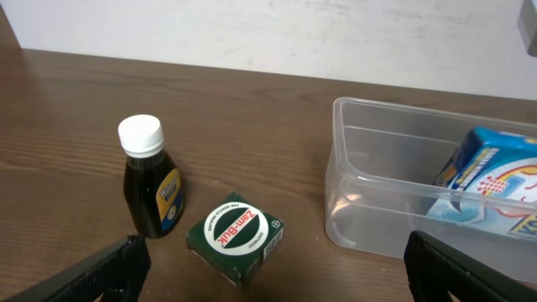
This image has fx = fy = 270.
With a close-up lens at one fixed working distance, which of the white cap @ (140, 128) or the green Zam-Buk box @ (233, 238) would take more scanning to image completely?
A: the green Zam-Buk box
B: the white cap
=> A: the green Zam-Buk box
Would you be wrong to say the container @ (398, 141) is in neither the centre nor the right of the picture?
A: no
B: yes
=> B: yes
